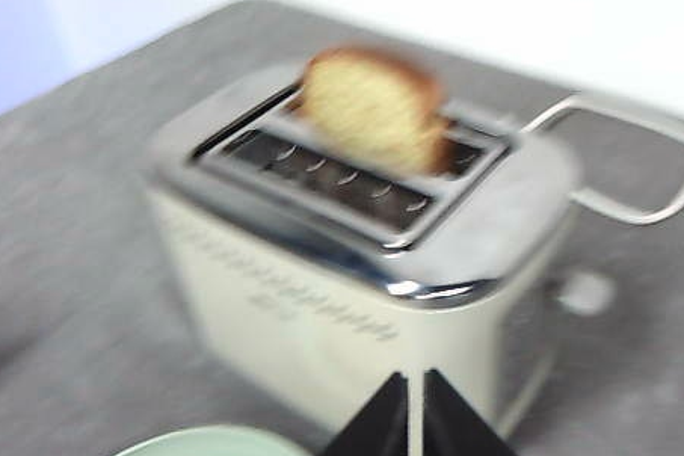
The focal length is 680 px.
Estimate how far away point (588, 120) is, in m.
0.743
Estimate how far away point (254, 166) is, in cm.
43.5
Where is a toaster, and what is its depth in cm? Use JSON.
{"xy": [331, 274], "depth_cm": 33.8}
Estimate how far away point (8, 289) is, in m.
0.589
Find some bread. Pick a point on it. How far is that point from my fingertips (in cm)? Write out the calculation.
Where the fingertips would meet: pixel (417, 390), depth ≈ 12.3 cm
Bread: pixel (372, 104), depth ≈ 40.2 cm
Forward = object depth - fingertip depth = 40.2 - 12.3 = 27.9 cm
Right of the fingertips ≈ -2.5 cm
Down from the fingertips ≈ -10.2 cm
Distance = √(forward² + right² + down²) = √(27.9² + (-2.5)² + (-10.2)²) = 29.8 cm
